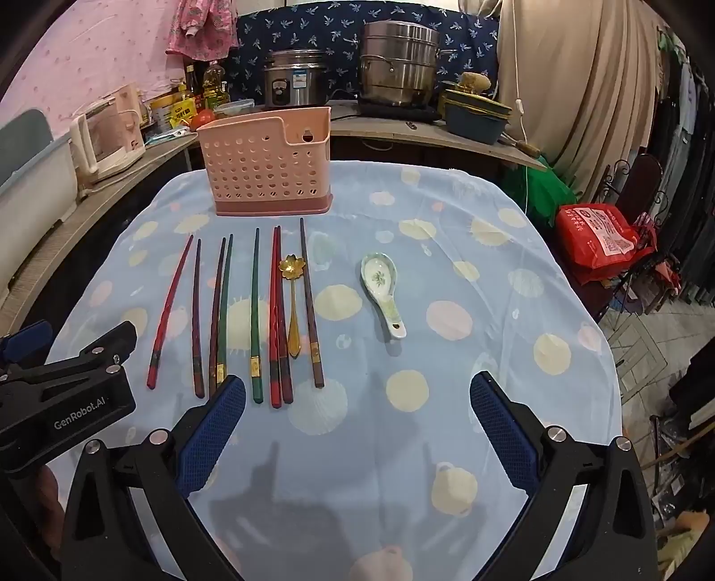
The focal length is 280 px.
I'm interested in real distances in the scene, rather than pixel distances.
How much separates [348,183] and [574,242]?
81.4 cm

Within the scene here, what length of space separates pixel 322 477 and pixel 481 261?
0.959 feet

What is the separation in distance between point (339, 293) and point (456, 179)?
32.4cm

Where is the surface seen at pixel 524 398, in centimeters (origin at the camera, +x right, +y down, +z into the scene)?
(14.3, 8.5, 19.9)

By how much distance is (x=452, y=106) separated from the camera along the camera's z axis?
25.75 inches

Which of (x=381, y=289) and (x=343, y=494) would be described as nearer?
(x=343, y=494)

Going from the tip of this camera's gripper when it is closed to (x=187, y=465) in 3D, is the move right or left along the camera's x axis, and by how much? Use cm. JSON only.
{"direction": "left", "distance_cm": 5.0}

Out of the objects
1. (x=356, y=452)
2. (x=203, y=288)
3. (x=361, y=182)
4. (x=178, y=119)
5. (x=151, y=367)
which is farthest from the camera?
(x=178, y=119)

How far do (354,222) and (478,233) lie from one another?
17.3cm

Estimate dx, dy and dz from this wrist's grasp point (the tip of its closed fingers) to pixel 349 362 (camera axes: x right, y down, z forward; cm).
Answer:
(-0.9, 1.5, 9.7)

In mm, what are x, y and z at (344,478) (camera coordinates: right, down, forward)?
(-10, 122, 163)

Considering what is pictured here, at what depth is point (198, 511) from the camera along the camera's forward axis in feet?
0.431

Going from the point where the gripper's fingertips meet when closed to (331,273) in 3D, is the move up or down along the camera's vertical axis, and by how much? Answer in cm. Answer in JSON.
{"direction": "up", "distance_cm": 6.6}

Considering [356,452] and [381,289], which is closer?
[356,452]

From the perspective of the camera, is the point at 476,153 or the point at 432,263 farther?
the point at 476,153

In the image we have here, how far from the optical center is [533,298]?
0.277 meters

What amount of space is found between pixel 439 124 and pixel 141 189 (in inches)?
37.69

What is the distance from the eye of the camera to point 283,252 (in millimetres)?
321

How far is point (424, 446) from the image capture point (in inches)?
7.00

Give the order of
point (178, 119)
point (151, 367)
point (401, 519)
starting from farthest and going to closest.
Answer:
point (178, 119) → point (151, 367) → point (401, 519)

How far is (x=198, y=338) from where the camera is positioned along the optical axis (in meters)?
0.231

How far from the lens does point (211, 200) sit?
1.379ft

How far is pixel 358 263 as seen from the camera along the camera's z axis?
309 millimetres

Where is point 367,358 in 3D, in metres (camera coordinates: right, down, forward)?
(0.006, 0.048, 0.229)

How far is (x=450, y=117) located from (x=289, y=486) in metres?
0.944

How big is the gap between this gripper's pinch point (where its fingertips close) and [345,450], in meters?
0.086

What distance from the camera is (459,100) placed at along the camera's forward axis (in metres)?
0.621
